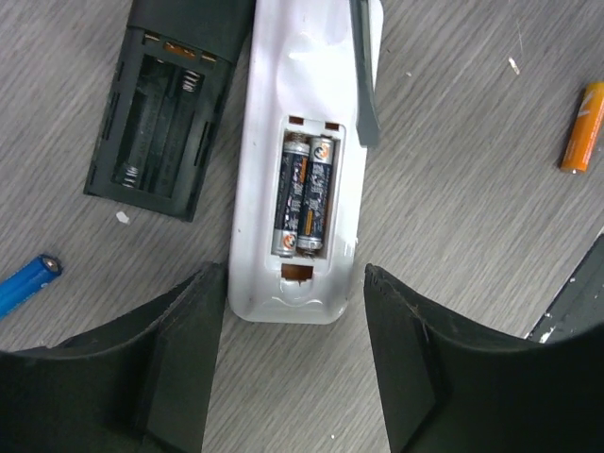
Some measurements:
Q: What's the distance between the gripper's fingertips and the orange battery seen at (586, 129)?
A: About 15.5 centimetres
Q: How much space is there between your fingertips and the blue battery seen at (25, 282)?
A: About 9.7 centimetres
